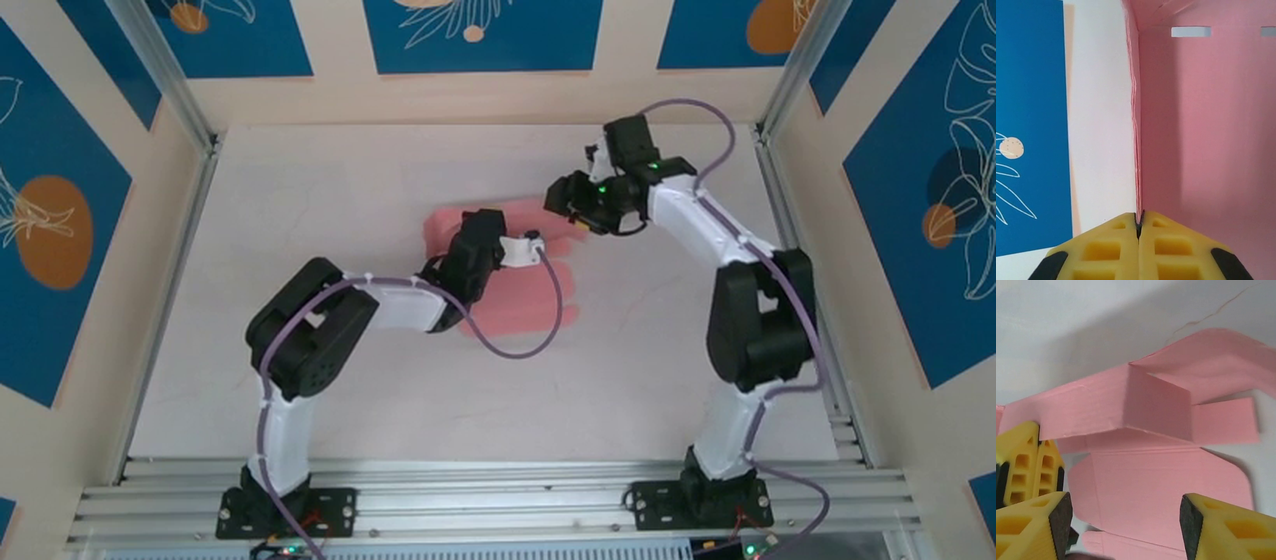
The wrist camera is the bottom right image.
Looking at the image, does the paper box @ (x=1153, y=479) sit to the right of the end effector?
yes
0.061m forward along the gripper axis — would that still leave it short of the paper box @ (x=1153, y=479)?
yes
